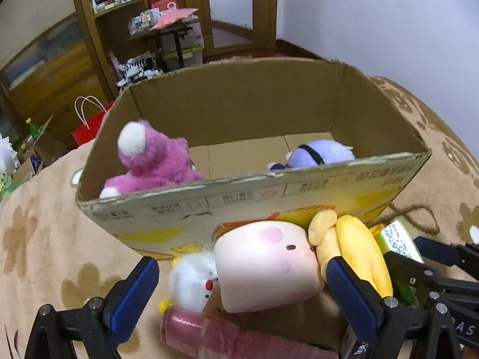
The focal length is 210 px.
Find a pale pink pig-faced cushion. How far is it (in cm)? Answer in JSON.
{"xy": [266, 266], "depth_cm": 11.6}
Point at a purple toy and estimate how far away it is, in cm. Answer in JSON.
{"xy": [320, 153], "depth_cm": 17.4}
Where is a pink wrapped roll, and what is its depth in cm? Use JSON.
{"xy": [246, 347], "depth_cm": 11.8}
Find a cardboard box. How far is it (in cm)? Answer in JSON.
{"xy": [313, 188], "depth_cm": 11.1}
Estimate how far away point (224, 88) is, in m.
0.190
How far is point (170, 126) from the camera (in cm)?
21.7
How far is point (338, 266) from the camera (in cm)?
9.3
